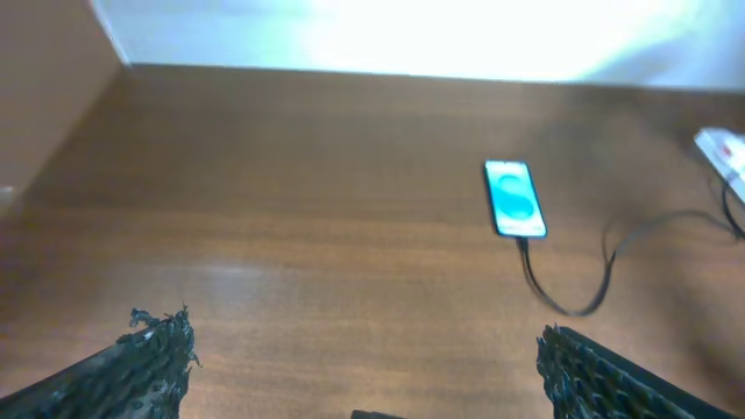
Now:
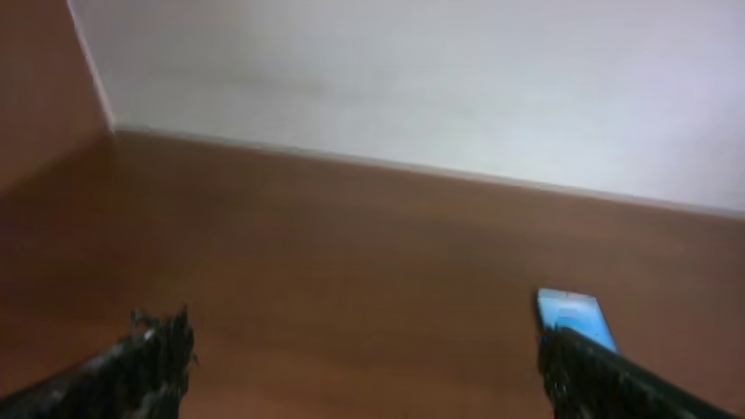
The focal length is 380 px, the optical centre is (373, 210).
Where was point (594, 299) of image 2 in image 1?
[524, 164]
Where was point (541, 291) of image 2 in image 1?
[488, 163]
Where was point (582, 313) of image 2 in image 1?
[516, 175]
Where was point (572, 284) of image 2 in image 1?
[512, 156]
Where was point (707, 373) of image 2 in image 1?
[592, 203]
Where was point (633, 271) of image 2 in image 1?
[559, 142]
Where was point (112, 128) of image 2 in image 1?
[125, 67]
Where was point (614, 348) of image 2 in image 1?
[534, 195]
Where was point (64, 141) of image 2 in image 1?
[97, 85]
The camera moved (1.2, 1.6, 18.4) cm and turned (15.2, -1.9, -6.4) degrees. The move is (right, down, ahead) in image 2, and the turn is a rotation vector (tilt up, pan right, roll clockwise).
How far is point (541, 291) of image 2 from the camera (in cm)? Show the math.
Match in image 1: (488, 163)
Lens distortion: small
Without the rotation = (488, 163) rotated by (-15.2, 1.9, 6.4) degrees = (502, 278)
Shift in x = 502 − 541 = -39 px
Pixels from centre = 502 − 373 = 129 px
Depth = (focal length × move right − pixels from centre × move ahead) ÷ shift = (380 × 1.2 − 129 × 18.4) ÷ (-39) = (456 − 2373.6) ÷ (-39) = -1917.6 ÷ (-39) = 49.2 cm
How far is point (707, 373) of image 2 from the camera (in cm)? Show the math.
Match in image 1: (592, 203)
Lens distortion: small
Without the rotation = (592, 203) rotated by (-15.2, 1.9, 6.4) degrees = (612, 334)
Shift in x = 612 − 707 = -95 px
Pixels from centre = 612 − 373 = 239 px
Depth = (focal length × move right − pixels from centre × move ahead) ÷ shift = (380 × 1.2 − 239 × 18.4) ÷ (-95) = (456 − 4397.6) ÷ (-95) = -3941.6 ÷ (-95) = 41.5 cm
